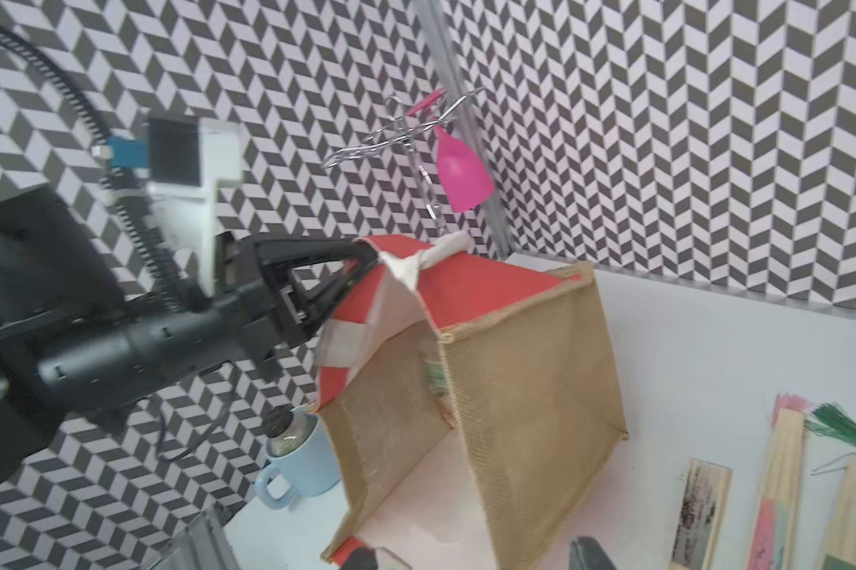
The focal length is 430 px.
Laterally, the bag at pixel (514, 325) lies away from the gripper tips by 2.5 inches to the right.
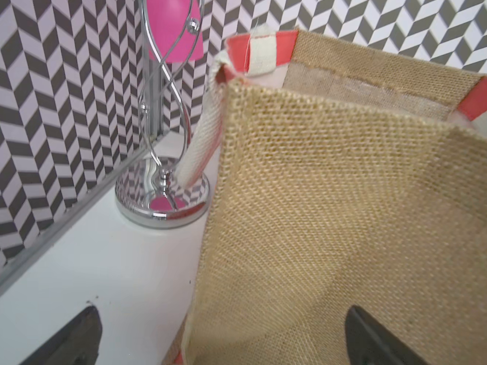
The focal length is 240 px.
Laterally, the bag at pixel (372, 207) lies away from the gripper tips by 3.0 inches to the right.
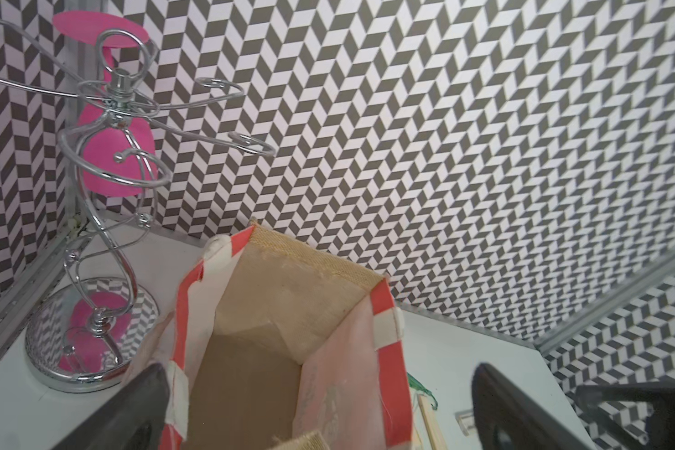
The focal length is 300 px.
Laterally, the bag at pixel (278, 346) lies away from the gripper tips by 1.7 inches to the left.
